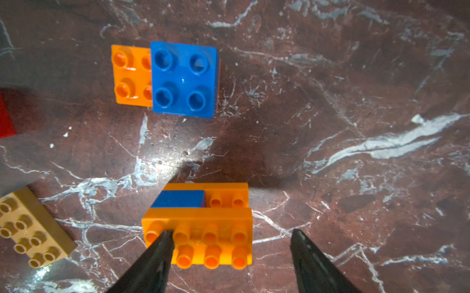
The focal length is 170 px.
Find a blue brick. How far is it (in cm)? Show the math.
Position in the image: (185, 65)
Edge pixels: (151, 76), (218, 83)
Apparent span = sqrt((218 - 151)**2 + (83 - 76)**2) = 67 px
True span ~ 3.4 cm
Depth = focal length * true span / apparent span = 170 * 3.4 / 67 = 8.6 cm
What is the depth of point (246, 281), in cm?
15.8
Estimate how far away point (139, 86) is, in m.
0.101
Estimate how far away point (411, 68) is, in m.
0.106
